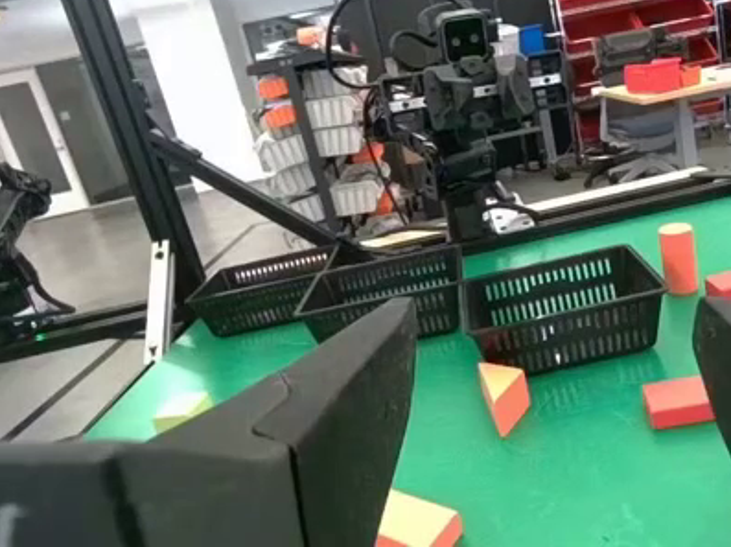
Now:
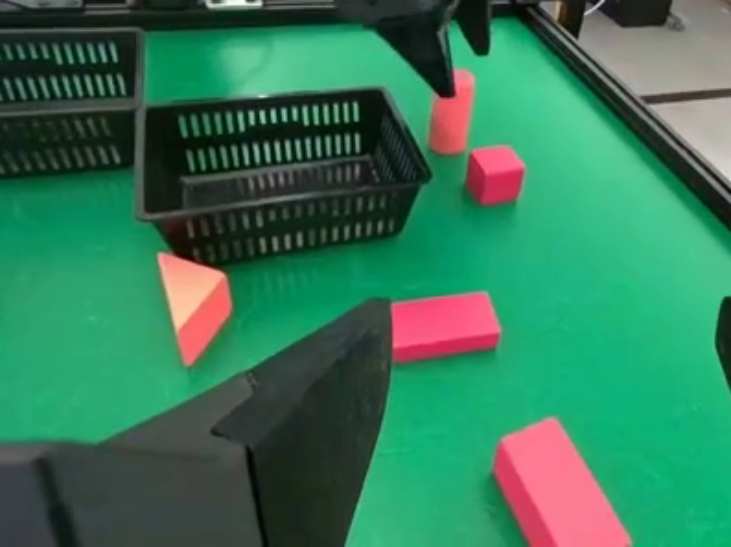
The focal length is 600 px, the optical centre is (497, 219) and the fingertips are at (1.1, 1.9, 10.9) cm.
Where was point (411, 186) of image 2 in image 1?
[652, 296]
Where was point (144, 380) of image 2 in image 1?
[473, 448]
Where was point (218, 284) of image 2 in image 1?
[518, 377]
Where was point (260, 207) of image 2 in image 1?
[542, 321]
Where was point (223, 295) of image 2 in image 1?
[522, 387]
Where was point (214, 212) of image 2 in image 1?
[512, 328]
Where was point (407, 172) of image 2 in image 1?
[650, 292]
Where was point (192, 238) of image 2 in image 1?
[499, 351]
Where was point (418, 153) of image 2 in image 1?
[656, 278]
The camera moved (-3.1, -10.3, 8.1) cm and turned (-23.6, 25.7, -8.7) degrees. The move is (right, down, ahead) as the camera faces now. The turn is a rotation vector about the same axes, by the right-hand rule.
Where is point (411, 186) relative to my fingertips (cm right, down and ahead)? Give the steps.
In image 1: (652, 296)
Lens distortion: small
With the camera's turn undone = (652, 296) rotated by (23.6, -25.7, 8.7) degrees = (382, 43)
Parallax in y = 43 - 186 = -143 px
Pixels from centre = 43 - 219 = -176 px
Depth = (focal length × move down - pixels from centre × move ahead) / parallax = (600 × (-10.3) - (-176) × 8.1) / (-143) = (-6180 - (-1425.6)) / (-143) = -4754.4 / (-143) = 33.2 cm
Right of the camera = (x - centre x) × depth / focal length = (411 - 497) × 33.2 / 600 = -4.8 cm
Down from the camera = (y - centre y) × depth / focal length = (186 - 219) × 33.2 / 600 = -1.8 cm
From the fingertips = (right, down, depth) - fingertips = (-4.8, -1.8, 33.2) - (1.1, 1.9, 10.9) = (-5.9, -3.7, 22.3) cm
Would the fingertips close on that exact spot? no
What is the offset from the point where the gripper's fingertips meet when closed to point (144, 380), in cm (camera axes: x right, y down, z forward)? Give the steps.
In image 1: (473, 448)
Lens distortion: small
With the camera's turn undone = (473, 448) rotated by (23.6, -25.7, 8.7) degrees = (168, 171)
Parallax in y = 171 - 380 = -209 px
Pixels from centre = 171 - 219 = -48 px
Depth = (focal length × move down - pixels from centre × move ahead) / parallax = (600 × (-10.3) - (-48) × 8.1) / (-209) = (-6180 - (-388.8)) / (-209) = -5791.2 / (-209) = 27.7 cm
Right of the camera ≈ -16.5 cm
Down from the camera ≈ 7.5 cm
From the fingertips = (right, down, depth) - fingertips = (-16.5, 7.5, 27.7) - (1.1, 1.9, 10.9) = (-17.6, 5.6, 16.8) cm
Would the fingertips close on that exact spot? no
